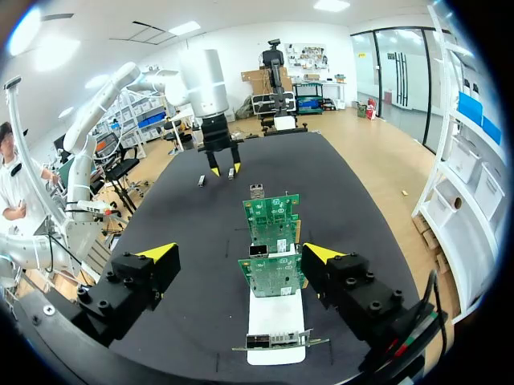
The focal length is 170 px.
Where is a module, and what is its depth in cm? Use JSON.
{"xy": [274, 224], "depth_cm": 21.4}
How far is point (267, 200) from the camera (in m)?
0.190
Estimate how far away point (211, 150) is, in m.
0.415
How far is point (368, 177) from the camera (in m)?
1.454
